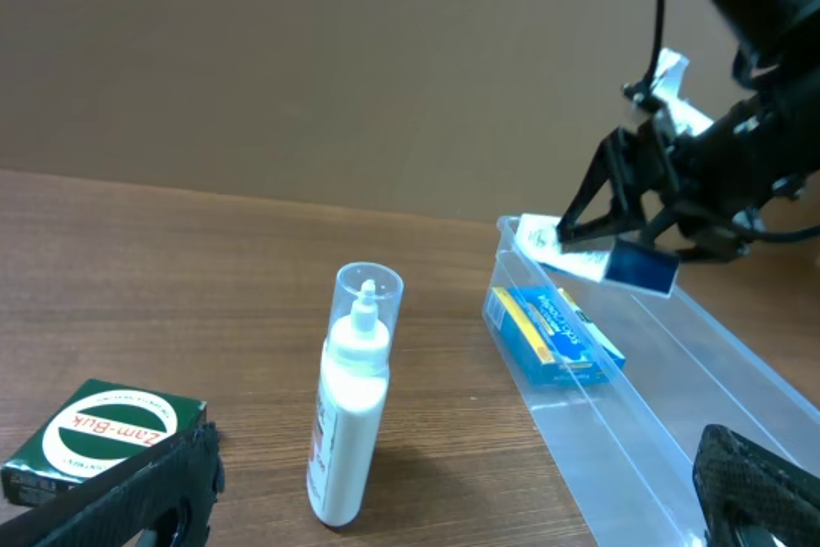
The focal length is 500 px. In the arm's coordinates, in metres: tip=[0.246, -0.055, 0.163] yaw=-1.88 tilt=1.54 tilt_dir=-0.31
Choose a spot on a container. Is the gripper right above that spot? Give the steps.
Container: at (620, 427)
Spot straight below the gripper: below the image
Error right in the image ≈ 0.117 m
Error up in the image ≈ 0.132 m
Image right, in the arm's axes = (cos(yaw), sin(yaw)) = (cos(-1.88), sin(-1.88)) = (-0.304, -0.953)
Image up, in the arm's axes = (-sin(yaw), cos(yaw)) = (0.953, -0.304)
Move = error right * image right + error up * image up = 0.117 * (-0.304, -0.953) + 0.132 * (0.953, -0.304) = (0.090, -0.152) m
Target = tip + move = (0.246, -0.055) + (0.090, -0.152) = (0.336, -0.207) m
Distance to move = sqrt(0.090^2 + (-0.152)^2) = 0.177 m
Lined up (within 0.02 m)? 0.177 >= 0.02, so no
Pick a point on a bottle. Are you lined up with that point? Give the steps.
Bottle: at (354, 377)
Spot straight below the gripper: below the image
Error right in the image ≈ -0.028 m
Error up in the image ≈ 0.099 m
Image right, in the arm's axes = (cos(yaw), sin(yaw)) = (cos(-1.88), sin(-1.88)) = (-0.304, -0.953)
Image up, in the arm's axes = (-sin(yaw), cos(yaw)) = (0.953, -0.304)
Move = error right * image right + error up * image up = -0.028 * (-0.304, -0.953) + 0.099 * (0.953, -0.304) = (0.103, -0.003) m
Target = tip + move = (0.246, -0.055) + (0.103, -0.003) = (0.349, -0.058) m
Distance to move = sqrt(0.103^2 + (-0.003)^2) = 0.103 m
Lined up (within 0.02 m)? 0.103 >= 0.02, so no
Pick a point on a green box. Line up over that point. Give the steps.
Green box: at (114, 418)
Spot straight below the gripper: below the image
Error right in the image ≈ -0.146 m
Error up in the image ≈ 0.118 m
Image right, in the arm's axes = (cos(yaw), sin(yaw)) = (cos(-1.88), sin(-1.88)) = (-0.304, -0.953)
Image up, in the arm's axes = (-sin(yaw), cos(yaw)) = (0.953, -0.304)
Move = error right * image right + error up * image up = -0.146 * (-0.304, -0.953) + 0.118 * (0.953, -0.304) = (0.157, 0.103) m
Target = tip + move = (0.246, -0.055) + (0.157, 0.103) = (0.403, 0.048) m
Distance to move = sqrt(0.157^2 + 0.103^2) = 0.188 m
Lined up already (within 0.02 m)? 0.188 >= 0.02, so no
